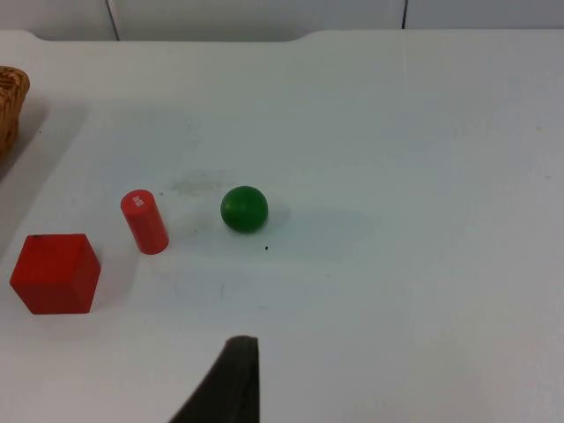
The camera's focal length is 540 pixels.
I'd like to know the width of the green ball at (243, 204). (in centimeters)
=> About 4.3 centimeters.
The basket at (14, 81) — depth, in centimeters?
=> About 57.2 centimeters.
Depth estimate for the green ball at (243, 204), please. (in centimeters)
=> About 48.6 centimeters.
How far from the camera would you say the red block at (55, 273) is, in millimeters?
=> About 425 millimeters.
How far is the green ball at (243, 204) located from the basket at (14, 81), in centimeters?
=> About 29.4 centimeters.
